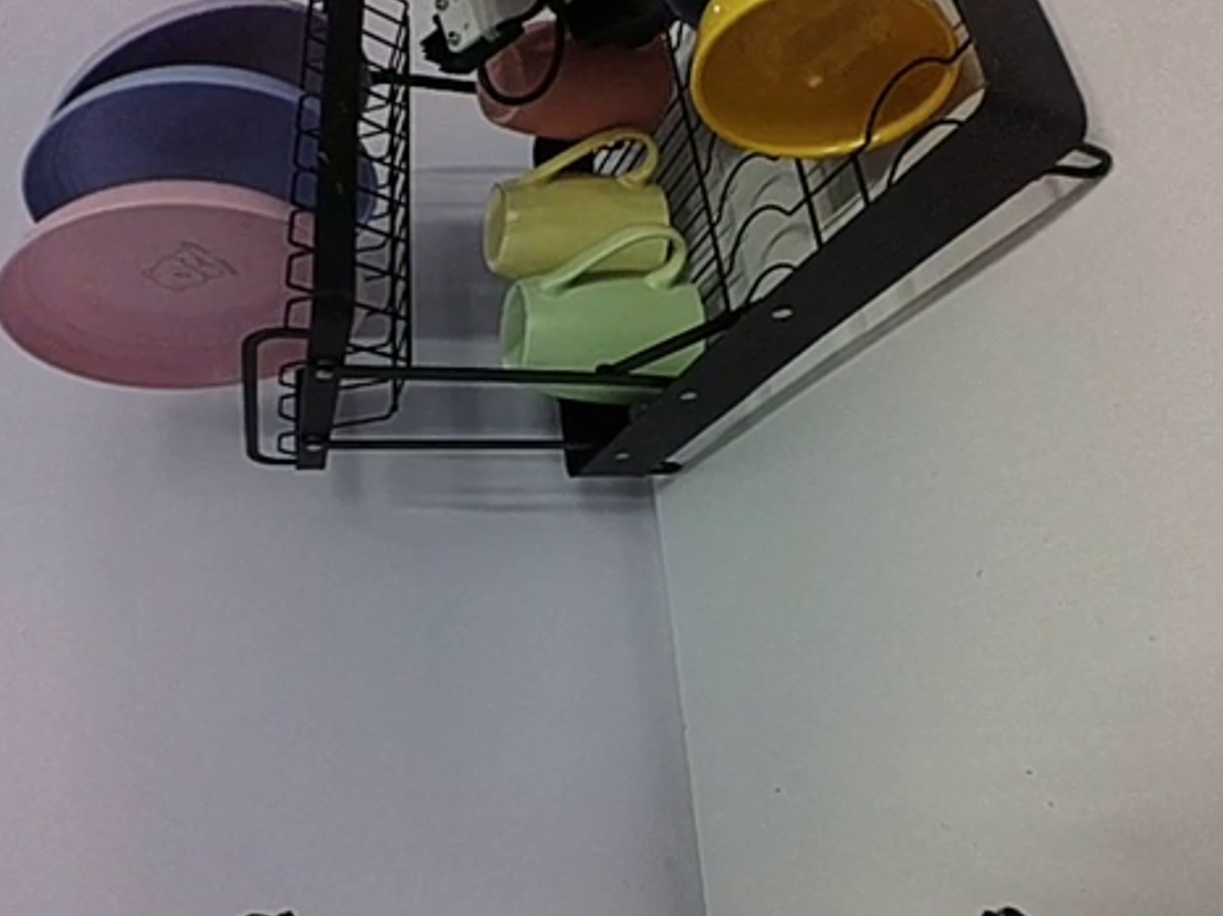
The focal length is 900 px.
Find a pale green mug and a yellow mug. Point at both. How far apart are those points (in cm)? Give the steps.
Pale green mug: at (570, 321), depth ~ 47.6 cm
Yellow mug: at (547, 216), depth ~ 51.2 cm
Offset in the image plane ~ 7.5 cm
Depth offset = 51.2 - 47.6 = 3.6 cm
Total distance = sqrt(offset in the image plane**2 + depth offset**2) = sqrt(7.5**2 + 3.6**2) = 8.3 cm
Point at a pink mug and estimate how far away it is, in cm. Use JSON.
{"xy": [607, 85], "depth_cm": 48.8}
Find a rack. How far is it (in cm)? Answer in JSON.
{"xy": [788, 213], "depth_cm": 42.0}
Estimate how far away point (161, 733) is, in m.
0.508
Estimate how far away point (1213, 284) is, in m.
0.243
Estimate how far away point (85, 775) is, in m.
0.481
